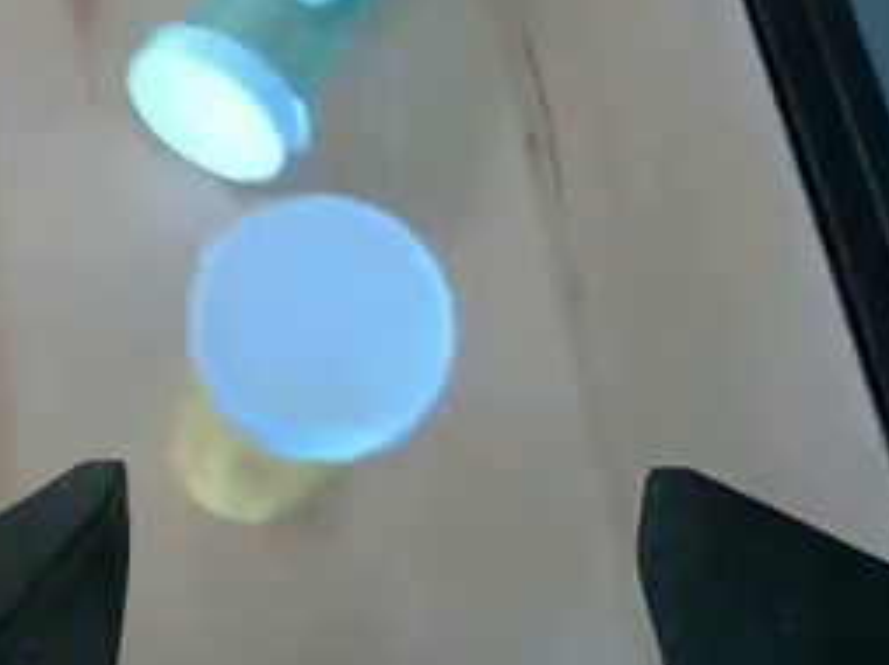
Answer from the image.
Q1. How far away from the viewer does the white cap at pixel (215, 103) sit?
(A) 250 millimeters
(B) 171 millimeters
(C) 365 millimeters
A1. B

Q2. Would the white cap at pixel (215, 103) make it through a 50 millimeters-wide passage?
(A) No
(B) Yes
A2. B

